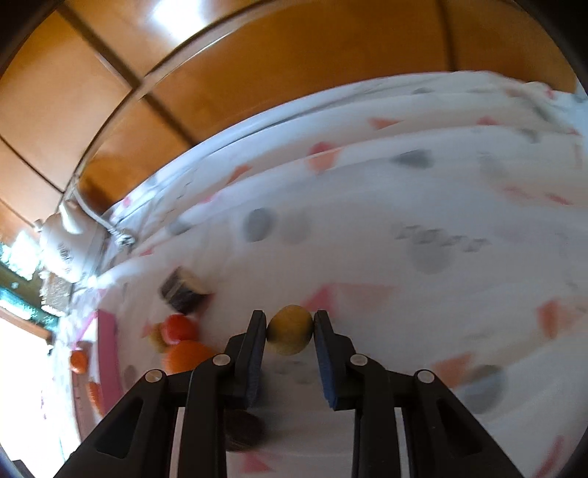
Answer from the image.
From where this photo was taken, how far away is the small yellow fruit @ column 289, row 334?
11.0 centimeters.

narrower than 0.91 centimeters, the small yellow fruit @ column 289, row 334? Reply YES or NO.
NO.

